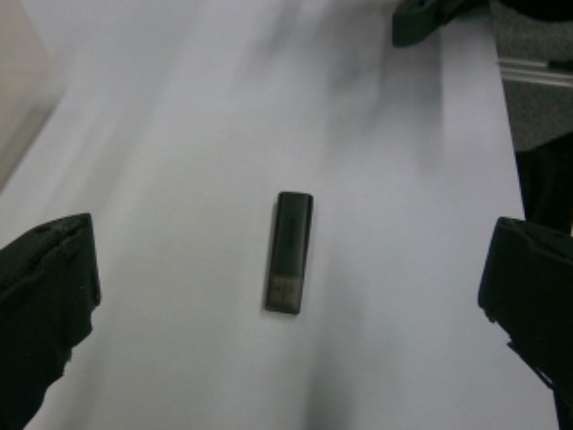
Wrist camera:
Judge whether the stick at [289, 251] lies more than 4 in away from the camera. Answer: Yes
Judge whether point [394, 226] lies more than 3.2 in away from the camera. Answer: Yes
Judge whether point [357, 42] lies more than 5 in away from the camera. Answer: Yes
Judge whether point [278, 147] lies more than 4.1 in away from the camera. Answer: Yes
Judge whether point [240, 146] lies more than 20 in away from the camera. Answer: No
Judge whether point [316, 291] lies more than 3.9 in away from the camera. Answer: Yes
